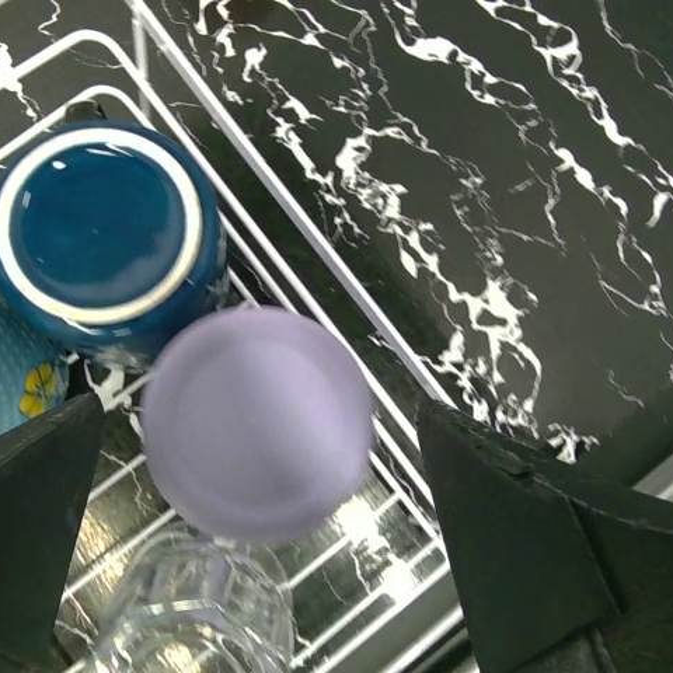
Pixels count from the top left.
<question>To be at the dish rack @ (x=370, y=582), must the dark blue cup go farther from the camera or closer to it?</question>
<answer>farther</answer>
<question>From the dark blue cup, is the dish rack @ (x=370, y=582) down or up in the frame?</question>
<answer>down</answer>
<question>Hey, if someone wanted to slide the dish rack @ (x=370, y=582) so it lines up with the gripper, would they push it right or left in the photo?</question>
<answer>left</answer>
<question>Which way across the photo must the dish rack @ (x=370, y=582) be dragged so that it reaches the dark blue cup? Answer right or left.</question>
<answer>left</answer>
